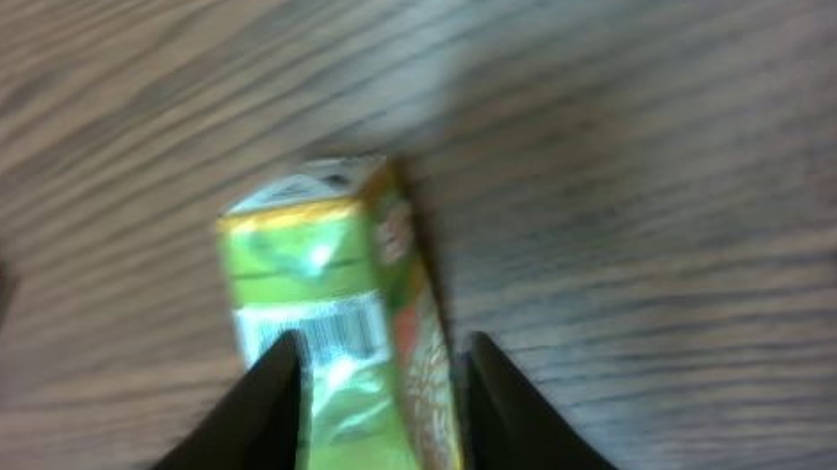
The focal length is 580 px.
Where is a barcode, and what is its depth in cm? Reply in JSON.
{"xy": [341, 324], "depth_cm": 13.4}
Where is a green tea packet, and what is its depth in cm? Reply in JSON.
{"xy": [325, 269], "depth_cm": 13.3}
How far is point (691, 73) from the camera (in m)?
0.166
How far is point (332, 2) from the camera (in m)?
0.186
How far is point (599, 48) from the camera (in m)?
0.170
